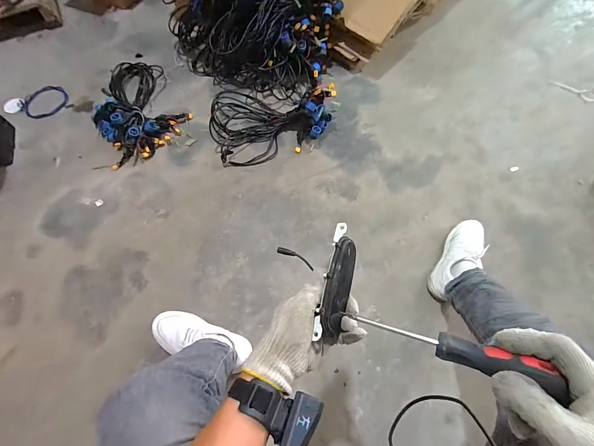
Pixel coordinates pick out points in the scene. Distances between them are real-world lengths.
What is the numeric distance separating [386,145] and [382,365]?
68.7cm

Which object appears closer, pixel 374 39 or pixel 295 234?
pixel 295 234

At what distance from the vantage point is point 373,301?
866 mm

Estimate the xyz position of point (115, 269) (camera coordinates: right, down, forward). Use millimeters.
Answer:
(-523, 135, 900)

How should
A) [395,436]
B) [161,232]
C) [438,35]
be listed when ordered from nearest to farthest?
[395,436], [161,232], [438,35]

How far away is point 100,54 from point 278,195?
977 millimetres

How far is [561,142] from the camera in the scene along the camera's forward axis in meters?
1.054

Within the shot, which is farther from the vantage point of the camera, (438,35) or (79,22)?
(79,22)

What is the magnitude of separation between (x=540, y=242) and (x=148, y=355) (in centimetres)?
116.1

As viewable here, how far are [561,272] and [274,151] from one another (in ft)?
3.091

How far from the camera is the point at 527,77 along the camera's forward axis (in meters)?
1.129

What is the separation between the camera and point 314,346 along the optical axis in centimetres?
40.3

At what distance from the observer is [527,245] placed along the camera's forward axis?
0.934 metres

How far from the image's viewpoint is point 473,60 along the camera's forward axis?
3.892 ft

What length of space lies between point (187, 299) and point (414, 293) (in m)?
0.631

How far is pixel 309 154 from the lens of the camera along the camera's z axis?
3.438 ft

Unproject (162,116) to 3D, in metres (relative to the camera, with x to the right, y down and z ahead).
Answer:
(-0.469, -0.372, 1.088)

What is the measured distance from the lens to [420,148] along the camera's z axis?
1056 millimetres

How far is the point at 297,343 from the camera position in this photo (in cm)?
36.6

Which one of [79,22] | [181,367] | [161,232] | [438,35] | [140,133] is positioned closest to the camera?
[181,367]

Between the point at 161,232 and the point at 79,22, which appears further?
the point at 79,22

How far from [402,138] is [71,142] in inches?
45.42

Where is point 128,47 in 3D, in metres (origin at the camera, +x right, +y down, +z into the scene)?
(-0.681, -0.708, 1.261)
